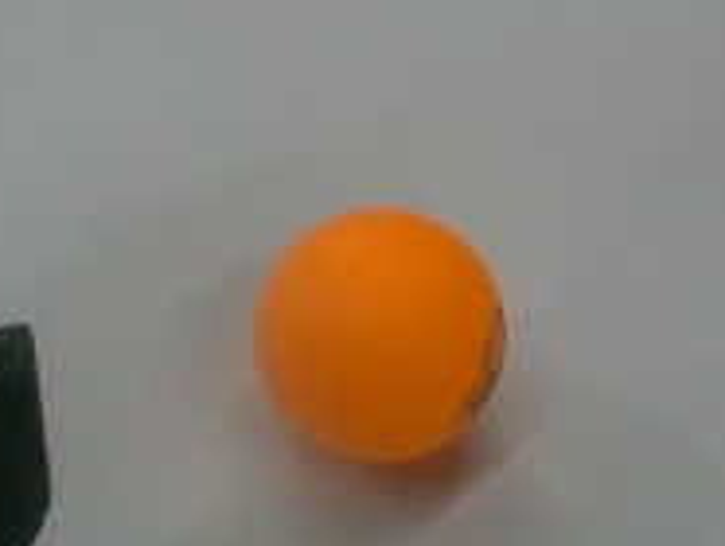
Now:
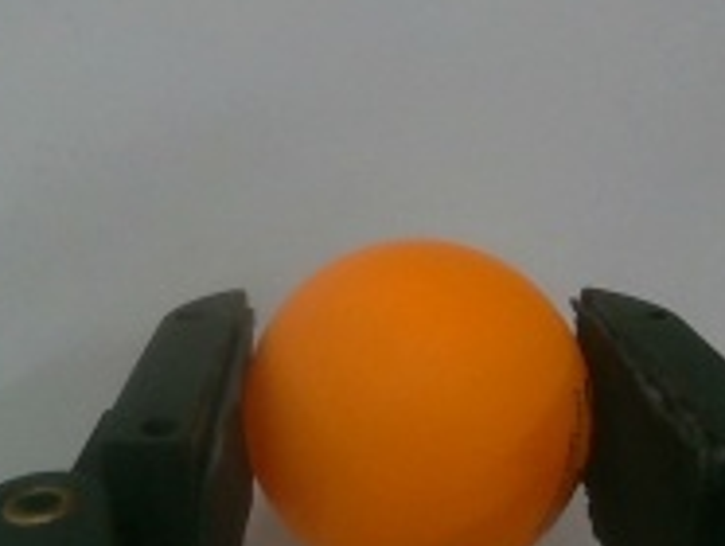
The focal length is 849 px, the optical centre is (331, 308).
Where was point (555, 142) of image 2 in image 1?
[571, 150]
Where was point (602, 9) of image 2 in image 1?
[615, 39]
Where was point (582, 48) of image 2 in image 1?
[597, 72]
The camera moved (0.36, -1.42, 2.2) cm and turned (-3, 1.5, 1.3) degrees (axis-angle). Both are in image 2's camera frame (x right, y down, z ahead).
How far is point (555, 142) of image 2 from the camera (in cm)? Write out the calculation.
Match in image 1: (571, 150)
Lens distortion: small
With the camera's turn undone = (571, 150) rotated by (3, -1.5, -1.3) degrees = (546, 100)
Parallax in y = 100 - 142 = -42 px
Pixels from centre = 100 - 308 = -208 px
Depth = (focal length * move down - pixels from centre * move ahead) / parallax = (849 * (-1.42) - (-208) * 2.2) / (-42) = (-1205.58 - (-457.6)) / (-42) = -747.98 / (-42) = 17.8 cm
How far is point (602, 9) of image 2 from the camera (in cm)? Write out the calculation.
Match in image 1: (615, 39)
Lens distortion: small
With the camera's turn undone = (615, 39) rotated by (3, -1.5, -1.3) degrees = (589, -15)
Parallax in y = -15 - 9 = -24 px
Pixels from centre = -15 - 308 = -323 px
Depth = (focal length * move down - pixels from centre * move ahead) / parallax = (849 * (-1.42) - (-323) * 2.2) / (-24) = (-1205.58 - (-710.6)) / (-24) = -494.98 / (-24) = 20.6 cm
